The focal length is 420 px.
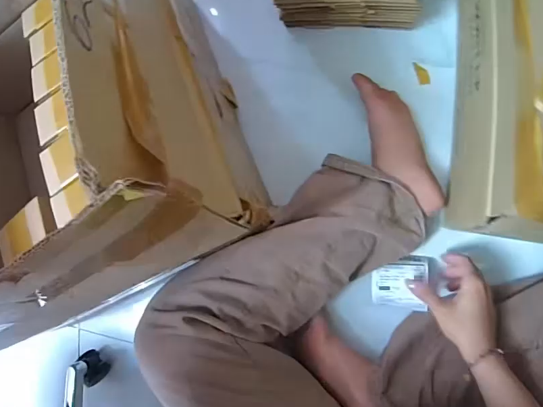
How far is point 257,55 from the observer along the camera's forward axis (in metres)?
0.649

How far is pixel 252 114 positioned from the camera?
2.060 ft

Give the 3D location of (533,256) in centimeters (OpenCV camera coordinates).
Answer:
(39.0, 7.0, 52.6)

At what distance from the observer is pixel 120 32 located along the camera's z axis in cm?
30.8

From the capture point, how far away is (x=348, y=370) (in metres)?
0.517

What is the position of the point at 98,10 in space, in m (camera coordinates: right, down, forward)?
(-0.137, -0.157, 0.286)

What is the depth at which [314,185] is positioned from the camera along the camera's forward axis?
0.551 m

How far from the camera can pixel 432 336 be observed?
514 mm

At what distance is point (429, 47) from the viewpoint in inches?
23.29

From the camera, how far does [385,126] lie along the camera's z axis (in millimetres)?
532

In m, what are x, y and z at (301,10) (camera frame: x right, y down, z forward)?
(0.042, -0.293, 0.579)

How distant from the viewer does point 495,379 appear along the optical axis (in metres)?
0.375
